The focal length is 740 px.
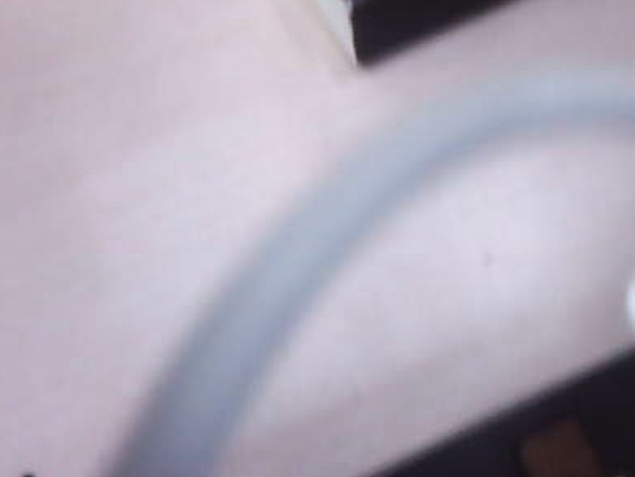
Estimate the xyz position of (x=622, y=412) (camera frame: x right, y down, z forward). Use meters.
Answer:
(0.063, 0.036, 0.150)

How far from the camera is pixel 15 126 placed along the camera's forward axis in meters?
0.213

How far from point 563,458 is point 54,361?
0.407 feet

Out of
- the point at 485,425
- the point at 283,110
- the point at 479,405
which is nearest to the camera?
the point at 485,425

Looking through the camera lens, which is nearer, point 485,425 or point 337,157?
point 485,425

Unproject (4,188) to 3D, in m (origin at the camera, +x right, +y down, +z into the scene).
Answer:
(-0.083, -0.014, 0.208)

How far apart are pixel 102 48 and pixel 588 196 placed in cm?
14.3

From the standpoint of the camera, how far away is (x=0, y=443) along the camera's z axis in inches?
7.53

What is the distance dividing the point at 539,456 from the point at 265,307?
77 mm

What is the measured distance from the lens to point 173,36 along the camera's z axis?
21.6cm

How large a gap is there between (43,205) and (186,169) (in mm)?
38

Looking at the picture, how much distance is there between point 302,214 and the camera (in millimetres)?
198

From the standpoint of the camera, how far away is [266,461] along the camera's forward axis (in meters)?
0.184

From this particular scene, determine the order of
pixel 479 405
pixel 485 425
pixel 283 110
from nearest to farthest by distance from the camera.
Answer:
pixel 485 425 < pixel 479 405 < pixel 283 110

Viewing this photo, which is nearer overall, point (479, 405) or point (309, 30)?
point (479, 405)

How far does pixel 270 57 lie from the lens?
0.212 meters

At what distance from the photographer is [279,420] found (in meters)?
0.187

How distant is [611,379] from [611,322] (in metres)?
0.036

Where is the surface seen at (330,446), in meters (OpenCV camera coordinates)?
(0.003, 0.050, 0.184)

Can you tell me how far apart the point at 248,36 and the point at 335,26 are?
26mm

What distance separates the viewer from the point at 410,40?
206 mm

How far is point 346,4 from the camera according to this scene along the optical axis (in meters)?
0.183

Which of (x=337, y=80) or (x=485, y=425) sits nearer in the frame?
(x=485, y=425)
